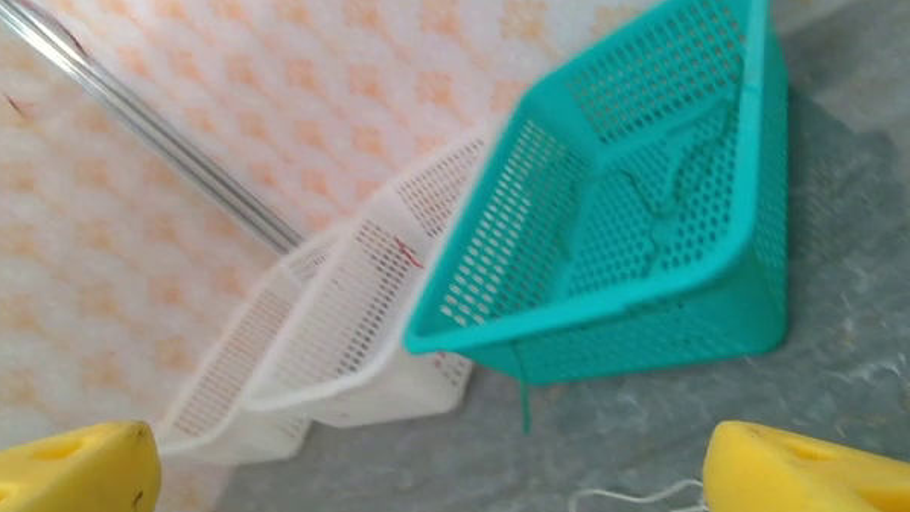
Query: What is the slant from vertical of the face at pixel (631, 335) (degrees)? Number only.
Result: 15
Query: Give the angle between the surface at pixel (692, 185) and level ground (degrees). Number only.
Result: 1
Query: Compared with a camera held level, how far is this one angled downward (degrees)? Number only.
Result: 23
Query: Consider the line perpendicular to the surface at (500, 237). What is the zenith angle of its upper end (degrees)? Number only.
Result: 78
